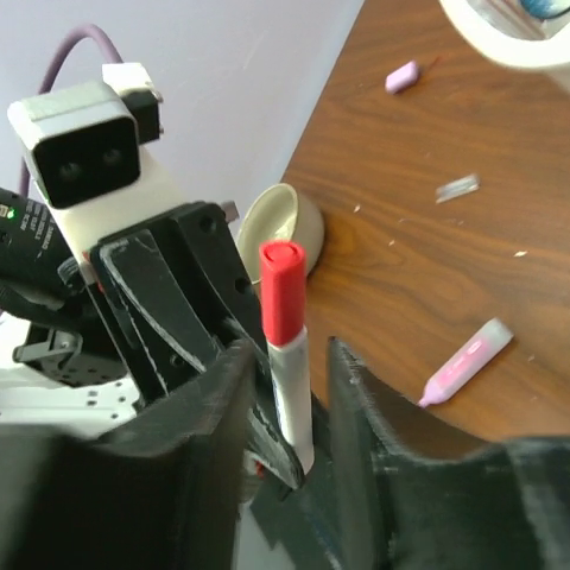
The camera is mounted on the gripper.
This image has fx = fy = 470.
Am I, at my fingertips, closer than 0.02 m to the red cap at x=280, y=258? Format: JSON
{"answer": false}
